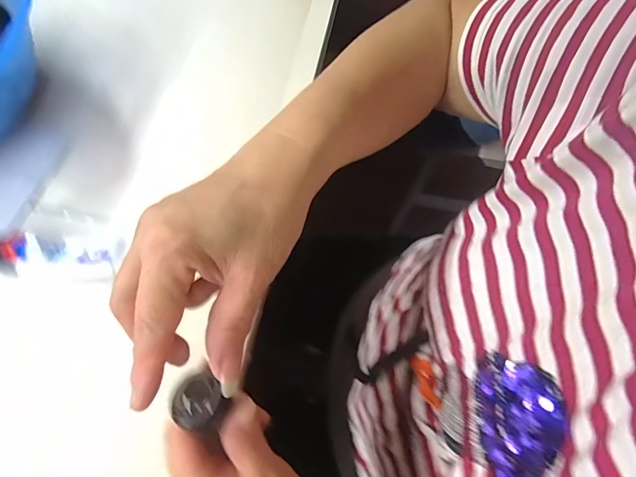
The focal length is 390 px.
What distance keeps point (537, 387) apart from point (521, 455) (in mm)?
37

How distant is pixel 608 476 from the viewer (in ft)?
0.582

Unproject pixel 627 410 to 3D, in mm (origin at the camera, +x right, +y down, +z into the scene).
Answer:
(134, 74, 177)

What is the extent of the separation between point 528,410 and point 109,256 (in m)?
0.304

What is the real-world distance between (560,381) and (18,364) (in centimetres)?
36.9

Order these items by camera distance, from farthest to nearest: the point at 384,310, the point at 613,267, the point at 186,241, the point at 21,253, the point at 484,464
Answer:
the point at 384,310
the point at 21,253
the point at 484,464
the point at 613,267
the point at 186,241

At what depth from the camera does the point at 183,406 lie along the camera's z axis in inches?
7.40

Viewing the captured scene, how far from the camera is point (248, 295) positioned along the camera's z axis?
181 mm

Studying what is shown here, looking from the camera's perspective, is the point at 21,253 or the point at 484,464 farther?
the point at 21,253

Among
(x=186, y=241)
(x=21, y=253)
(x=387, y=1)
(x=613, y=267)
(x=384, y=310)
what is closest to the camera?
(x=186, y=241)

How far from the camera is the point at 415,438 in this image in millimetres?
306

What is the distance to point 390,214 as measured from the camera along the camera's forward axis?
104.1 cm

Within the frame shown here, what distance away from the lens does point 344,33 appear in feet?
2.780

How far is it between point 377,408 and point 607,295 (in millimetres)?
204

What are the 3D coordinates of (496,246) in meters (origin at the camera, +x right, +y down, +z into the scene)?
(0.115, 0.005, 0.257)

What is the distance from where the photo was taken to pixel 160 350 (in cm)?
17.1

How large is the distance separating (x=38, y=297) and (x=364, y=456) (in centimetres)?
31.2

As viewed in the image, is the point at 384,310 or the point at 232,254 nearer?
the point at 232,254

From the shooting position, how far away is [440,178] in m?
0.962

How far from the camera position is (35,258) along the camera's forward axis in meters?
0.300

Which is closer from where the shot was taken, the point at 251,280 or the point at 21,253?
the point at 251,280

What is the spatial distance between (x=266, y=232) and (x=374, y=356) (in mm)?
219

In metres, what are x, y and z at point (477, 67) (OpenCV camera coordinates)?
(0.108, -0.116, 0.266)
